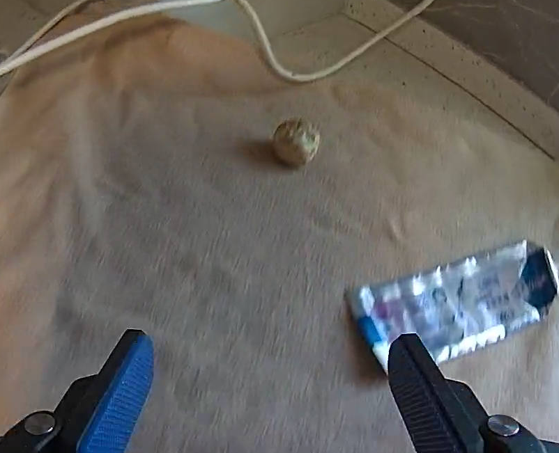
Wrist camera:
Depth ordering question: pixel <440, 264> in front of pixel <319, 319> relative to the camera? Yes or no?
No.
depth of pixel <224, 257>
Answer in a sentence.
From the lens, pixel <224, 257> is about 237 mm away.
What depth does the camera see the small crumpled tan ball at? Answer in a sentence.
The small crumpled tan ball is at a depth of 275 mm.
